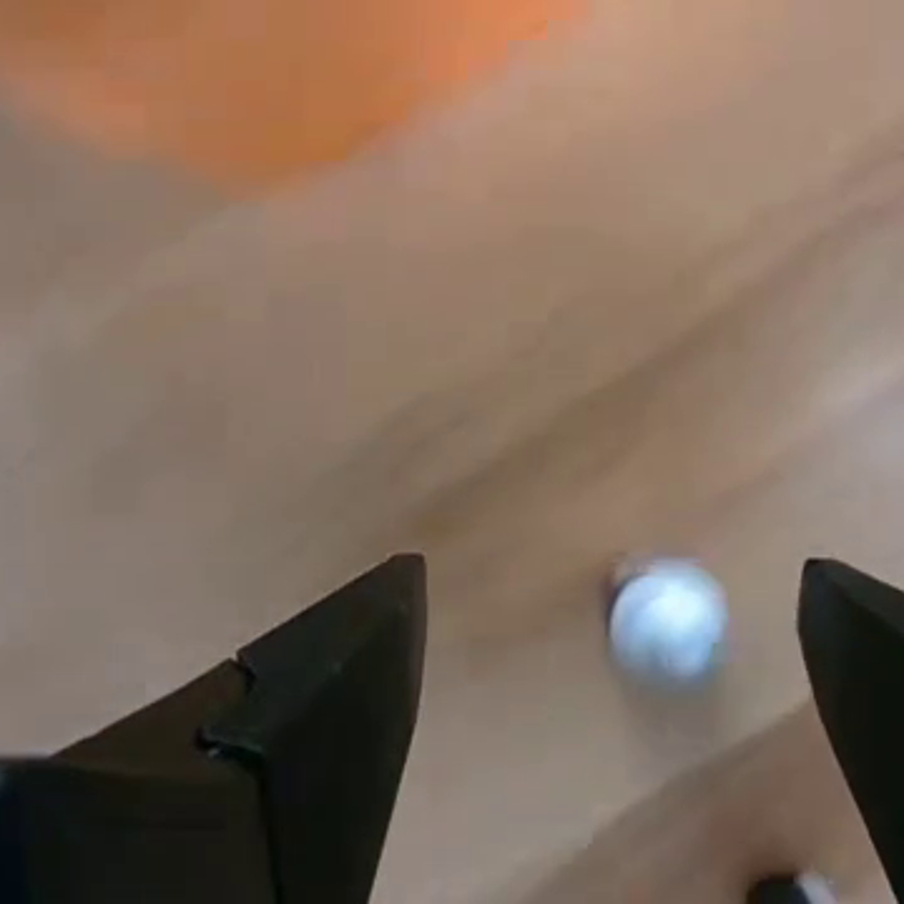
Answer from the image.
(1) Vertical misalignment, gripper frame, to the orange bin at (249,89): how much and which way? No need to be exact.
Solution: Up 3 inches.
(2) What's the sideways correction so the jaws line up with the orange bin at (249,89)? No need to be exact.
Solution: Left 3 inches.
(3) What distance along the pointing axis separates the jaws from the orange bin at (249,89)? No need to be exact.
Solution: Around 3 inches.
